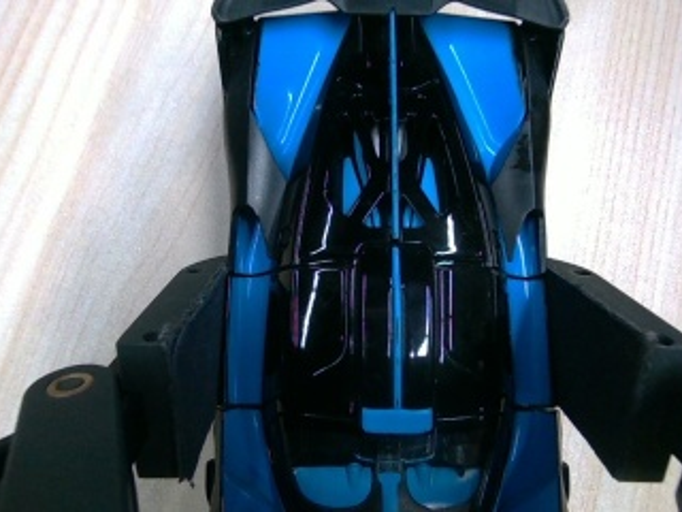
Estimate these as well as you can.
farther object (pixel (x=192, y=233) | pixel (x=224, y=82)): pixel (x=192, y=233)
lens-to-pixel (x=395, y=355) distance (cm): 7.0
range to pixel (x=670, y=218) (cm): 11.8
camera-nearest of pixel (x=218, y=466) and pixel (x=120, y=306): pixel (x=218, y=466)
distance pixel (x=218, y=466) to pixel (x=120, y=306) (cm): 5.4
